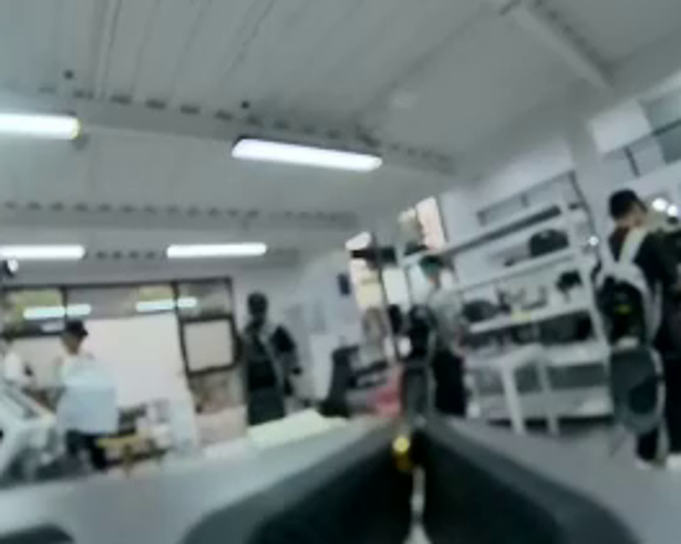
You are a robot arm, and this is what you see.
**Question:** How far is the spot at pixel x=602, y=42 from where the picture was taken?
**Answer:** About 2.262 m.

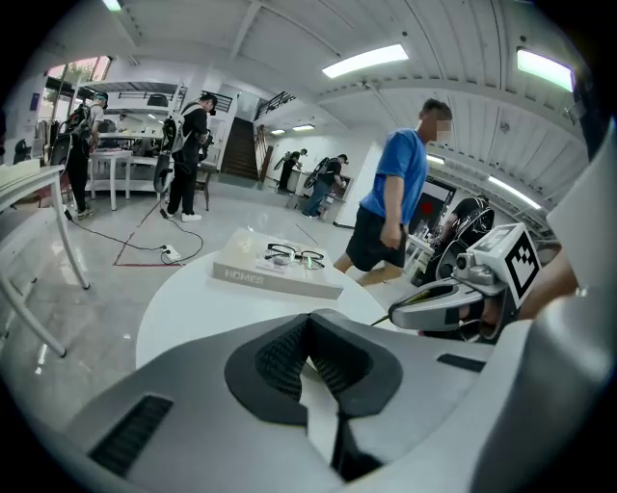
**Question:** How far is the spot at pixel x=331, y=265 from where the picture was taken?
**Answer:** About 0.381 m.

